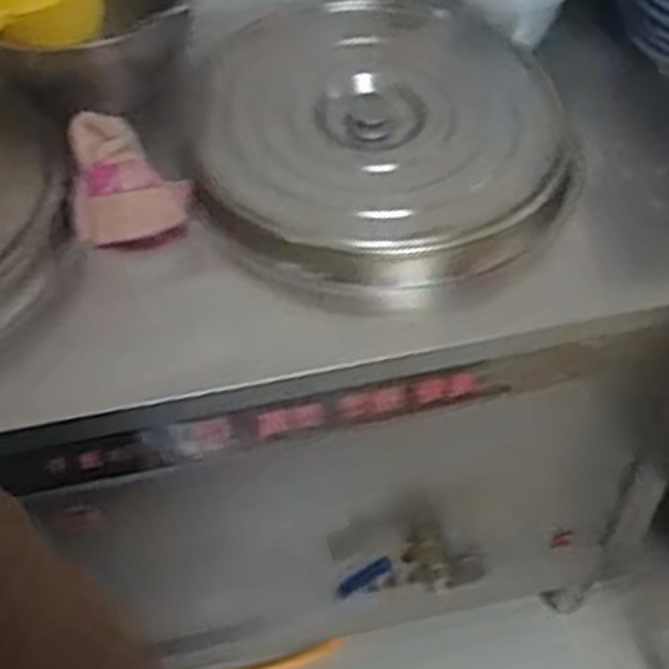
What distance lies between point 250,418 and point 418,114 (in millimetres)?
406

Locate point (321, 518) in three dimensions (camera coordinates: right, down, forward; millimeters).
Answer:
(-17, 212, 1204)

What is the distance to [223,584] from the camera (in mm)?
1260

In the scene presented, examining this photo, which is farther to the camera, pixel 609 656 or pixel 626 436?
pixel 609 656

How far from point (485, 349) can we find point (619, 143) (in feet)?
1.278

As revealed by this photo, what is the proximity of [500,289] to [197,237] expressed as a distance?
1.018 ft

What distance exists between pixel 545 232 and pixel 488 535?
420mm

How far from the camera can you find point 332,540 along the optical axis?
1.236m

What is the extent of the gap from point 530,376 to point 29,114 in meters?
0.628

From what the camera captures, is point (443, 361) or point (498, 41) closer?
point (443, 361)

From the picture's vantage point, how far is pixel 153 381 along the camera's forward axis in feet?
3.016

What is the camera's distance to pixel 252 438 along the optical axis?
98.3 centimetres

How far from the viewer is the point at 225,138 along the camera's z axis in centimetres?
114.6

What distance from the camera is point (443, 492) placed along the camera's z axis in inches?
47.27

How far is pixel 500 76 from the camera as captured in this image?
1.223 m

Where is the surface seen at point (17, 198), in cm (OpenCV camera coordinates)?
(-32.0, -13.7, 100.0)

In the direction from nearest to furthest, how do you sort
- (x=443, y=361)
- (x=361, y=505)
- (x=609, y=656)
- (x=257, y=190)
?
(x=443, y=361) < (x=257, y=190) < (x=361, y=505) < (x=609, y=656)

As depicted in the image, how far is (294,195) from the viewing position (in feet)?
3.557

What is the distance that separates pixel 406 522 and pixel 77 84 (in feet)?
2.084

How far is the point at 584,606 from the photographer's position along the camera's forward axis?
5.369 ft

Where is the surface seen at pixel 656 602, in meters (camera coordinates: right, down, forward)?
(0.474, 0.394, 1.598)

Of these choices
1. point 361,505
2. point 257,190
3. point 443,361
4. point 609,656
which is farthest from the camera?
point 609,656

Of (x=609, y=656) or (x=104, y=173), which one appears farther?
(x=609, y=656)
